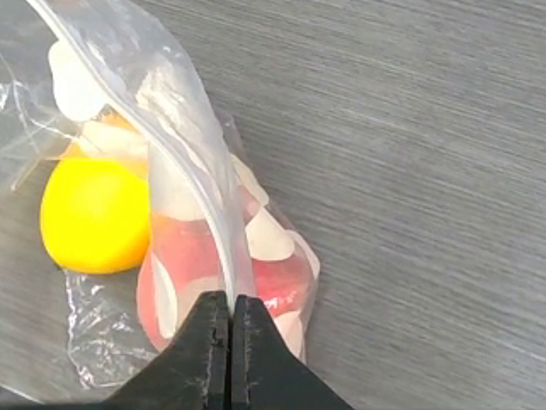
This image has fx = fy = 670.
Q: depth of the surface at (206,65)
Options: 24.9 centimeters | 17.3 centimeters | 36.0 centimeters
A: 36.0 centimeters
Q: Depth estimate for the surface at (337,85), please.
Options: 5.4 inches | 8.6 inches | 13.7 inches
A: 13.7 inches
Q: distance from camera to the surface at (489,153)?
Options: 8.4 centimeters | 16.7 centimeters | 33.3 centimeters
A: 33.3 centimeters
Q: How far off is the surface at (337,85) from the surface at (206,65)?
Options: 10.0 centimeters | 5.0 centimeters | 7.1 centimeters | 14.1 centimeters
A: 7.1 centimeters
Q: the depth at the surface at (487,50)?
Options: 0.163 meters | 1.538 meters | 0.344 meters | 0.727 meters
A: 0.344 meters
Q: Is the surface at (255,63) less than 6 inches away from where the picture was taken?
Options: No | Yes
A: No
